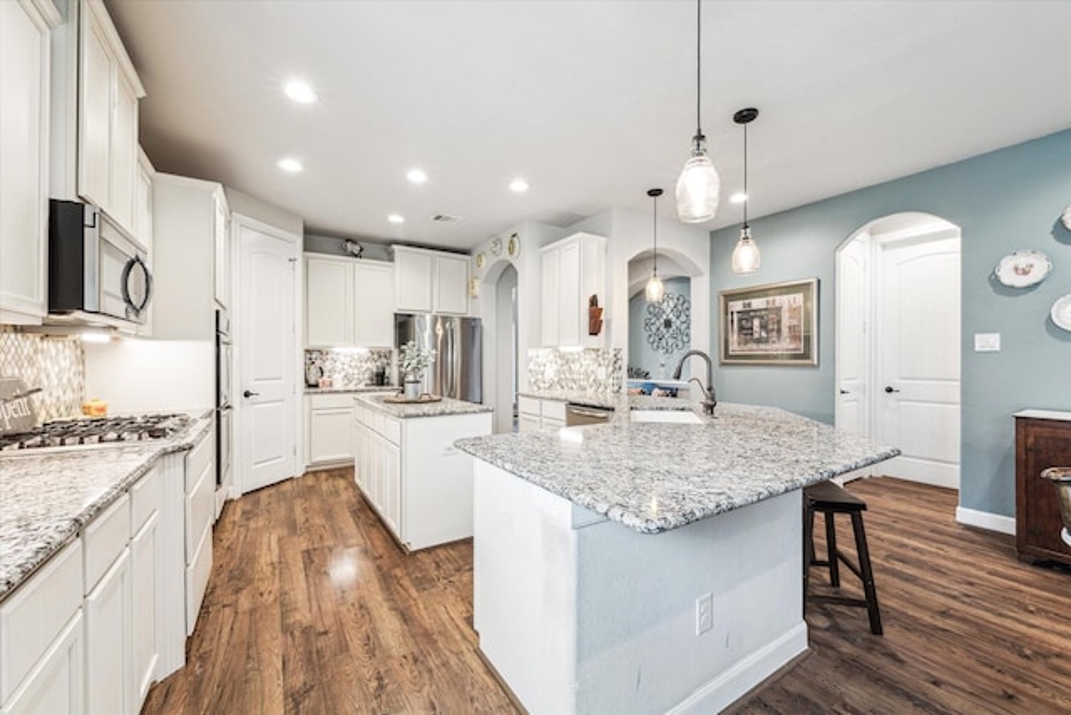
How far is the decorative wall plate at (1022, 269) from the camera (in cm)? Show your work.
Edge pixels: (995, 278), (1050, 261)
Physical size ≈ 37.9 cm
Apparent size = √((1050 − 995)² + (278 − 261)²) = 58 px
Focal length ≈ 440 px
Distance from the camera = focal length × physical size / apparent size = 440 × 37.9 / 58 = 287.5 cm
